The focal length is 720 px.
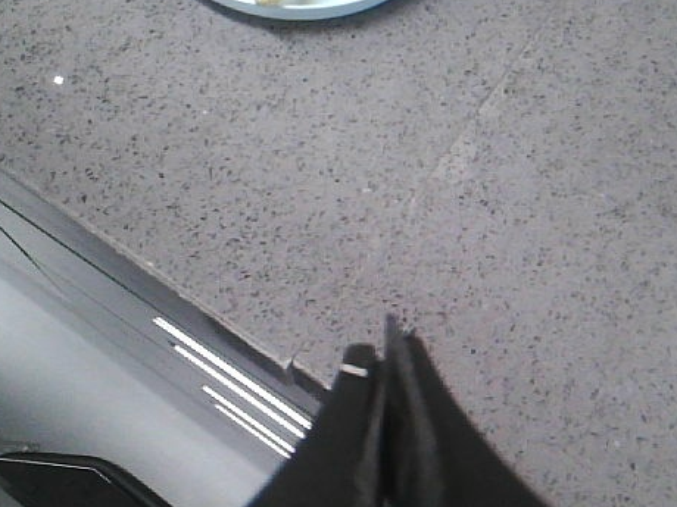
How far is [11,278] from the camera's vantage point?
1.289 m

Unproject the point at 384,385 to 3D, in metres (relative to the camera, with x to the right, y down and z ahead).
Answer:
(0.006, 0.017, 0.098)

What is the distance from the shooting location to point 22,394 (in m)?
1.212

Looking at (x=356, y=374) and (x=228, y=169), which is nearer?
(x=356, y=374)

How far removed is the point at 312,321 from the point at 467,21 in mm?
185

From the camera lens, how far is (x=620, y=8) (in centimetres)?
38.6

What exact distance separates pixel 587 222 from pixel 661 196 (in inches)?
1.60

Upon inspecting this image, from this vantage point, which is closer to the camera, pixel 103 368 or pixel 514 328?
pixel 514 328

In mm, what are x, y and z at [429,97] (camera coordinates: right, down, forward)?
(46, -79, 359)

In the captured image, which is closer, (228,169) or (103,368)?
(228,169)

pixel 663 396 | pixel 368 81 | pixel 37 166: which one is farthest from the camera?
pixel 368 81

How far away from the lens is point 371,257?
32.4cm

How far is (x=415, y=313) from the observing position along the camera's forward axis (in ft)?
1.034

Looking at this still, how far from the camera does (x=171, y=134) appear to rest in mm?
347

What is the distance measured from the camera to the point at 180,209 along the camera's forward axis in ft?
1.087

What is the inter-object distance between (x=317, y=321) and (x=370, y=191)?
6.7 cm

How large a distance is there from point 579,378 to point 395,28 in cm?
19.9

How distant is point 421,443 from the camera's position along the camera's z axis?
8.4 cm

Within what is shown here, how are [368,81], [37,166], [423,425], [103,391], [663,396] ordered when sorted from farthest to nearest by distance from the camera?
1. [103,391]
2. [368,81]
3. [37,166]
4. [663,396]
5. [423,425]

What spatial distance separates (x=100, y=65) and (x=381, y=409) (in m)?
0.317

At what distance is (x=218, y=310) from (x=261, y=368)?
0.125 feet

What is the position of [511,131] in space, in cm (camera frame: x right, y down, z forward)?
(8.6, -6.0, 35.3)

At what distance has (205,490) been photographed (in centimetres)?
117.2
